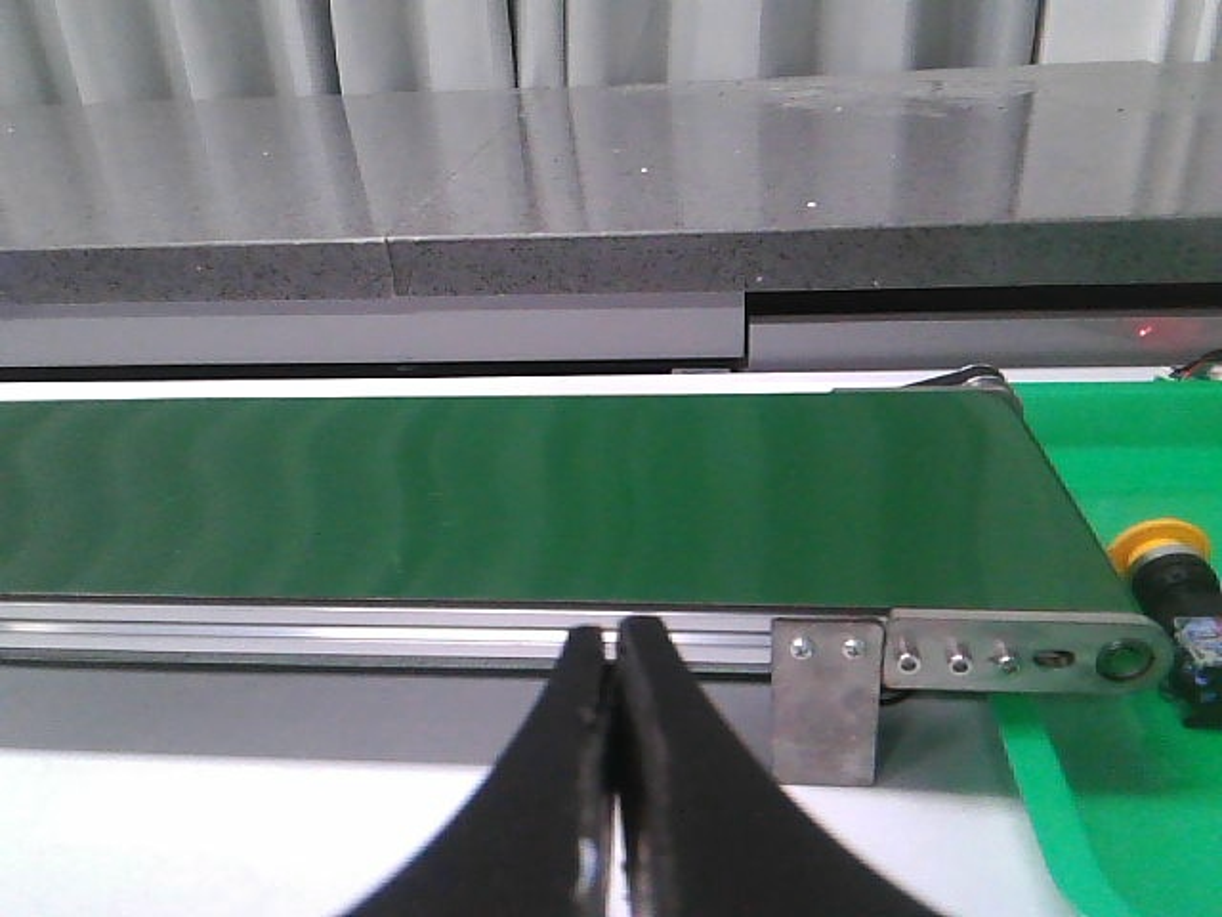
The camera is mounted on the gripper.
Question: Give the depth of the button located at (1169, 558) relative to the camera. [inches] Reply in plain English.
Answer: The button located at (1169, 558) is at a depth of 14.0 in.

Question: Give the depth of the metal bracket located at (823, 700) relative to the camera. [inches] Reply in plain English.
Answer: The metal bracket located at (823, 700) is at a depth of 11.7 in.

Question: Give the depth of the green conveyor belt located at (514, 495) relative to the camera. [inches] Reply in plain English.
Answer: The green conveyor belt located at (514, 495) is at a depth of 14.0 in.

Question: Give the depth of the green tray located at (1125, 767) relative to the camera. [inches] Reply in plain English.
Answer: The green tray located at (1125, 767) is at a depth of 12.3 in.

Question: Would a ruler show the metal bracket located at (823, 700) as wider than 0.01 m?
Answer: yes

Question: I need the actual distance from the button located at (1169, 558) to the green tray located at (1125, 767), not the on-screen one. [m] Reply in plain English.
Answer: Straight-line distance, the button located at (1169, 558) to the green tray located at (1125, 767): 0.086 m.

